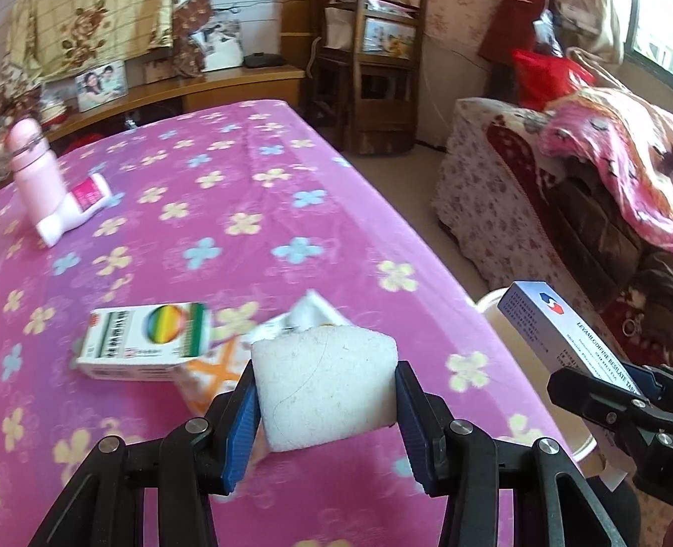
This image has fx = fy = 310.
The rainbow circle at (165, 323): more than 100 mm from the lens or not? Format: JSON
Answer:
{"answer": true}
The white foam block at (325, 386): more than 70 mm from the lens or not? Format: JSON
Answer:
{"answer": true}
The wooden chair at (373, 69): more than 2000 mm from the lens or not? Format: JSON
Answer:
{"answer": false}
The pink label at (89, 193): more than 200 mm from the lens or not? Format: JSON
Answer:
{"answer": true}
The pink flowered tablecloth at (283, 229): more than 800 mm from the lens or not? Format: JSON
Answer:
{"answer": false}
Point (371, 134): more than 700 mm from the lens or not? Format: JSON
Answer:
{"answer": true}
